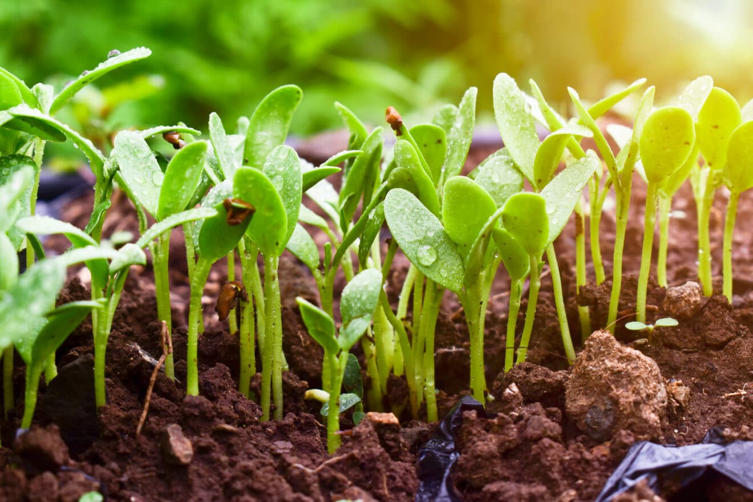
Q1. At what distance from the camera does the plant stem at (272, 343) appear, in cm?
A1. 28.9 cm

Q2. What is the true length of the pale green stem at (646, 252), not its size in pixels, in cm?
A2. 4.0 cm

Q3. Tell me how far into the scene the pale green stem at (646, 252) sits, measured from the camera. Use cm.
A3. 30.0 cm

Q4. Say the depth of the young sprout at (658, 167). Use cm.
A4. 28.4 cm

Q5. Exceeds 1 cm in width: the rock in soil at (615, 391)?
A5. Yes

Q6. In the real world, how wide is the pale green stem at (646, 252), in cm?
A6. 0.3 cm

